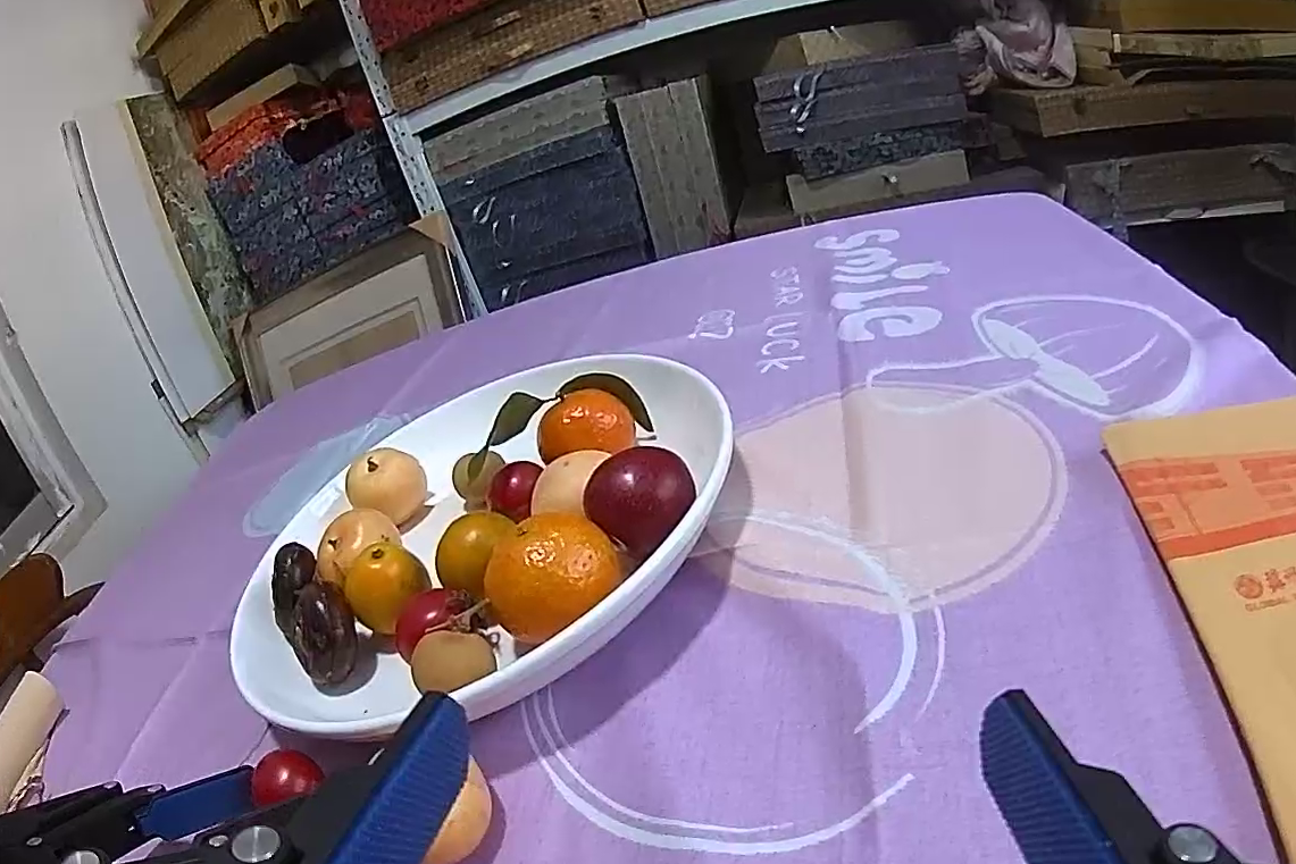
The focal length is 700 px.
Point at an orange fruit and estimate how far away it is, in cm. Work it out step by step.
Location: (553, 568)
Edges: (494, 613), (601, 531)
Apparent size = √((601 − 494)² + (613 − 531)²) = 135 px
Actual size ≈ 4.7 cm
Distance from the camera = focal length × actual size ÷ apparent size = 700 × 4.7 ÷ 135 = 24.4 cm
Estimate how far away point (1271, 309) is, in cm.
103.1
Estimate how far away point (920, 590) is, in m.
0.232
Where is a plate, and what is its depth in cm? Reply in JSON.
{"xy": [269, 665], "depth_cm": 26.1}
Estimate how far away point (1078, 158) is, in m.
1.060
